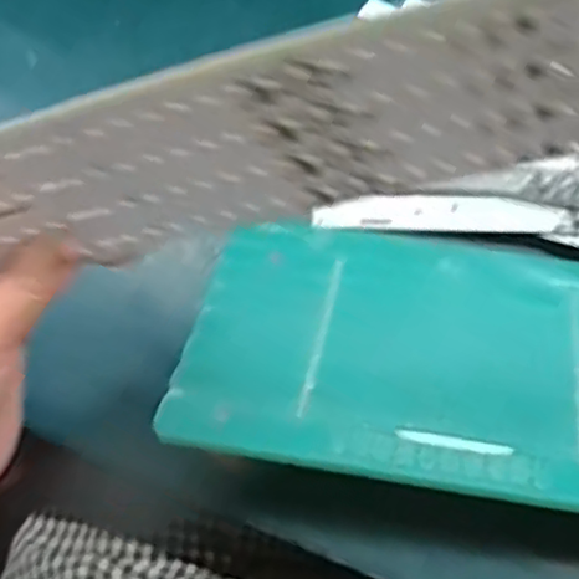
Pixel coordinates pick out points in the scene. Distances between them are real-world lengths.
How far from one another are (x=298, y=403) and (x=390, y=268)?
94 millimetres

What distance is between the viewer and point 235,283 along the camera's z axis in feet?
1.287

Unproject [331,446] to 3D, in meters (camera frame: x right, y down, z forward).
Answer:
(0.018, 0.065, 0.329)

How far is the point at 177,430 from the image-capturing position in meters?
0.337

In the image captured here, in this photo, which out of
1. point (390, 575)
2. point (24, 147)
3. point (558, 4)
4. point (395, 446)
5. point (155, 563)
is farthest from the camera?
point (155, 563)

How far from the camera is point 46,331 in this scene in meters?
0.413

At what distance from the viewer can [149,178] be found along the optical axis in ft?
0.867

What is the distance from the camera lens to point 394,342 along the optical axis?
0.367m

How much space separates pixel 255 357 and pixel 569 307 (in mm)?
157

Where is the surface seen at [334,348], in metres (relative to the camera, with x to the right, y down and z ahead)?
(0.021, 0.027, 0.364)

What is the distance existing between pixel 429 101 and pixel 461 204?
19.1 centimetres

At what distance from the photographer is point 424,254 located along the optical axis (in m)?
0.407

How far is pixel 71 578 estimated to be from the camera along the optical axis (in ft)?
1.583

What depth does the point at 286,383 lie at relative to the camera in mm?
351

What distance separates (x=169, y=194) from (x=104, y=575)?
0.296m

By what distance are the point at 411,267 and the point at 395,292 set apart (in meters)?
0.020

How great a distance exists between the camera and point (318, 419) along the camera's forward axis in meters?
0.339

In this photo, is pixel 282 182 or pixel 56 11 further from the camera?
pixel 56 11

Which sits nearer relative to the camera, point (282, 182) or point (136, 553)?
point (282, 182)

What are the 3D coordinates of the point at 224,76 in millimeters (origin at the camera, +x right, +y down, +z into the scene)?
(-19, -62, 224)

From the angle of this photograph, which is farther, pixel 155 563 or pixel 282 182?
pixel 155 563

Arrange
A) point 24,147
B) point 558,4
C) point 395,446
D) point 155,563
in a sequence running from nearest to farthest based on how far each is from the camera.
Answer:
1. point 558,4
2. point 24,147
3. point 395,446
4. point 155,563

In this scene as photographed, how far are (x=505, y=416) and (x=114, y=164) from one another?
19.5 cm
